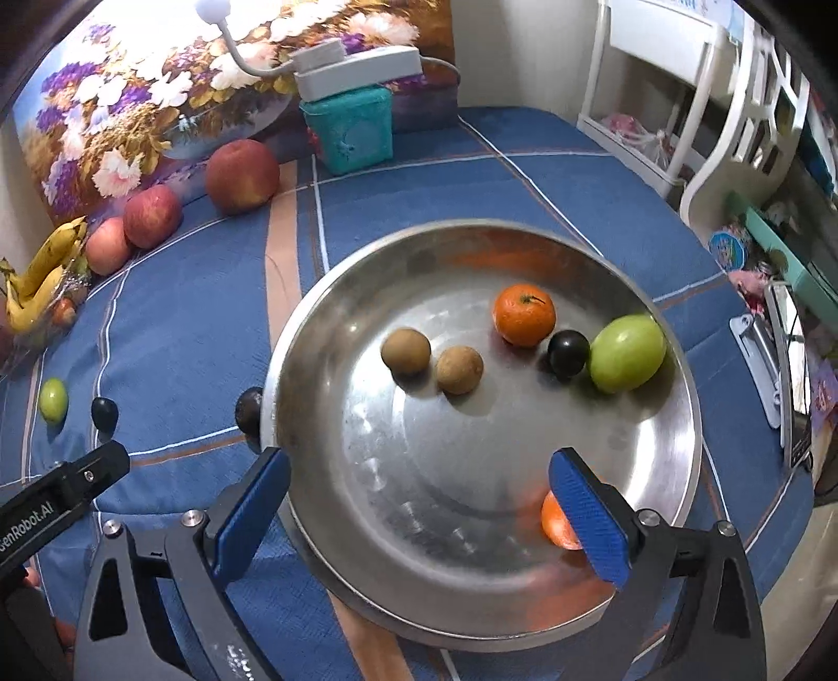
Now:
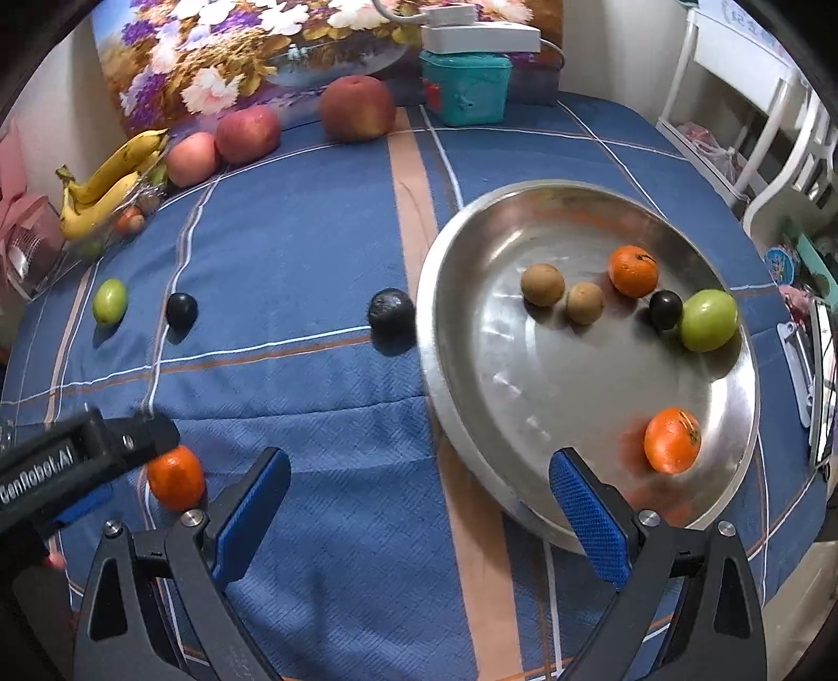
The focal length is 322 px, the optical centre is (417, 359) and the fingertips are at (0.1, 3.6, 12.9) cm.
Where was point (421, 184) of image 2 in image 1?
[290, 257]
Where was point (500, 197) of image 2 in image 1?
[351, 265]
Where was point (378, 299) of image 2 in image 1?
[241, 402]
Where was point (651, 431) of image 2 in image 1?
[545, 509]
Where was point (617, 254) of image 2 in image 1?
[500, 300]
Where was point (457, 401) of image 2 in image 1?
[301, 509]
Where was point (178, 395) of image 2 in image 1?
[113, 493]
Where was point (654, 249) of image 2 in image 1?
[553, 281]
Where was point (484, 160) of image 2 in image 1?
[362, 212]
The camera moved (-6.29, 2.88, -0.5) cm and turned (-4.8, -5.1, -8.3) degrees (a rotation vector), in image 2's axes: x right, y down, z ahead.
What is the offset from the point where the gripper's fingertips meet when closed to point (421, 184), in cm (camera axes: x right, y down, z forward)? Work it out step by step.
Same point in image 1: (290, 257)
Lens distortion: too large to triangulate
Estimated depth ≈ 22.0 cm
Right of the camera ≈ 0.3 cm
Down from the camera ≈ -13.4 cm
Offset = (right, down, depth) - fingertips = (0.3, -13.4, 22.0) - (0.1, 3.6, 12.9) = (0.2, -17.0, 9.1) cm
Would closing now pinch that exact spot? no
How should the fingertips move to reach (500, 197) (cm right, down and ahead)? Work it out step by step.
Same point in image 1: (351, 265)
Lens distortion: too large to triangulate
Estimated depth ≈ 17.8 cm
Right of the camera ≈ 5.2 cm
Down from the camera ≈ -10.2 cm
Offset = (right, down, depth) - fingertips = (5.2, -10.2, 17.8) - (0.1, 3.6, 12.9) = (5.1, -13.8, 4.9) cm
Would closing now pinch that exact spot? no
